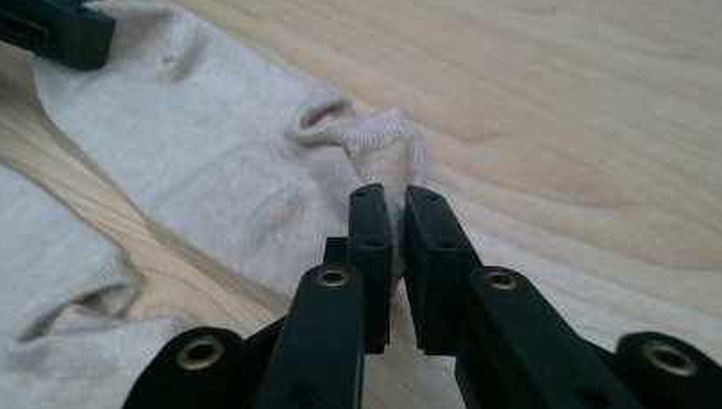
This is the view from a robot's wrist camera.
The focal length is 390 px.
> please estimate depth for pixel column 67, row 77
About 15.1 centimeters
> Is pixel column 72, row 36 more remote from the camera than pixel column 576, row 325? Return a boolean.
True
> how much deeper in the frame is pixel column 236, row 34 than pixel column 84, row 115
About 4.4 centimeters
> From where this photo was taken, how far away is pixel column 168, row 302?
About 11.8 centimeters
> Pixel column 72, row 36 and pixel column 576, row 325: distance?
About 19.0 centimeters
> How distant is pixel column 67, row 77 from pixel column 168, row 302?
About 10.4 centimeters
